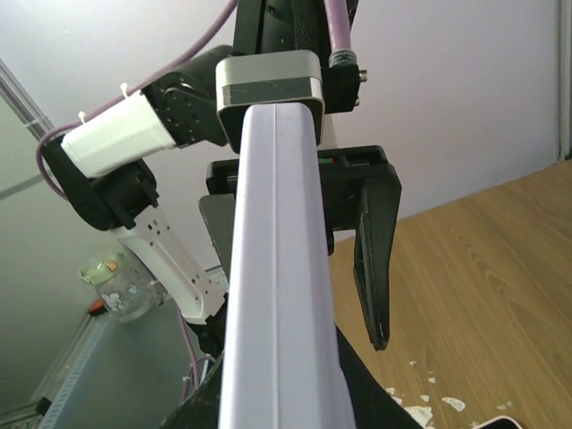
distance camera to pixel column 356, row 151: 19.3 cm
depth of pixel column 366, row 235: 16.6 cm
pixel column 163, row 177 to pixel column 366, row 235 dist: 70.8 cm
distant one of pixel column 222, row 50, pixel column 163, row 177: Pixel column 163, row 177
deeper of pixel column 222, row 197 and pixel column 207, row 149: Pixel column 207, row 149
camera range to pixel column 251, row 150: 8.5 cm
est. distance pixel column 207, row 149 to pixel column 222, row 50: 49.1 cm
